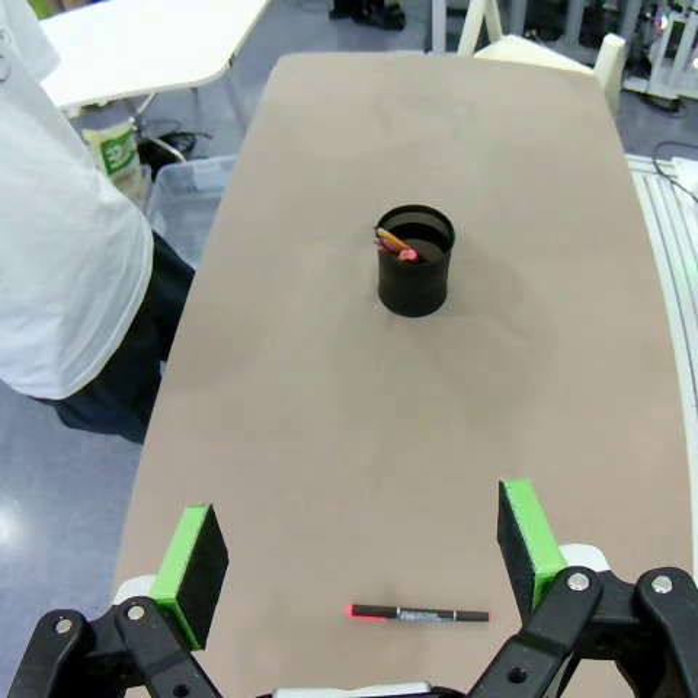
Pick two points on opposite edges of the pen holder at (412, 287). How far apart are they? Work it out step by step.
Real size ≈ 12.3 cm
Edges: (415, 205), (415, 316)
Size in pixels = 316 - 205 = 111 px
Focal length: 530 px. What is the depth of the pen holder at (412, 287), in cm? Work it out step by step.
Distance from the camera = focal length × real size / size in pixels = 530 × 12.3 / 111 = 58.7 cm
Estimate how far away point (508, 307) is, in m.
0.597
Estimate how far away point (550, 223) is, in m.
0.651
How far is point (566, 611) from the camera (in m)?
0.087
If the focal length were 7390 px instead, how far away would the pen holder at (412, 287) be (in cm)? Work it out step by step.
Distance from the camera = focal length × real size / size in pixels = 7390 × 12.3 / 111 = 818.9 cm
